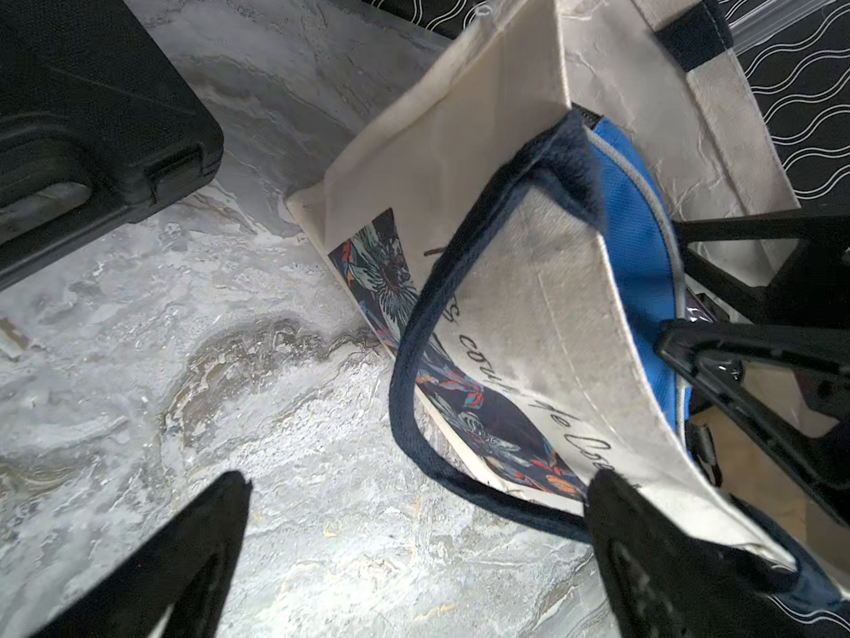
Query: sideways move needed to align with the black case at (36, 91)?
a: 191 millimetres to the left b: 191 millimetres to the right
Result: a: 191 millimetres to the left
Query: i need the depth for the black case
a: 187 millimetres b: 89 millimetres
Result: a: 187 millimetres
Query: up/down in my cam frame to face the black case
a: up b: down
Result: a: up
